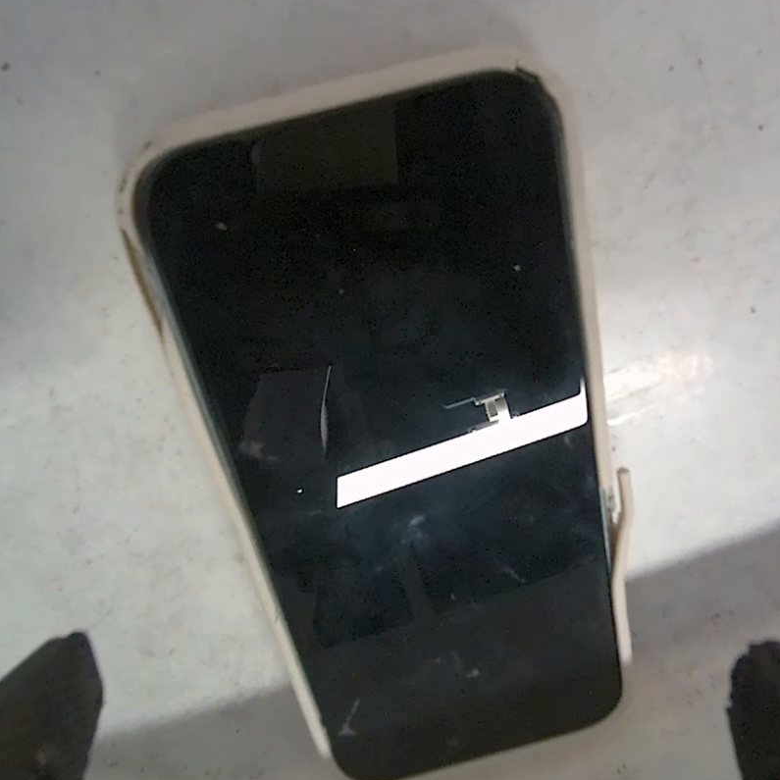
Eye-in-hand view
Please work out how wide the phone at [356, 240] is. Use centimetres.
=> Approximately 8.0 centimetres.
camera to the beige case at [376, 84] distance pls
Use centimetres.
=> Approximately 11.4 centimetres.
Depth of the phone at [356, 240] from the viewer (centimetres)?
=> Approximately 12.0 centimetres.
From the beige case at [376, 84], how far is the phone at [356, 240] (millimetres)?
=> Approximately 26 millimetres.
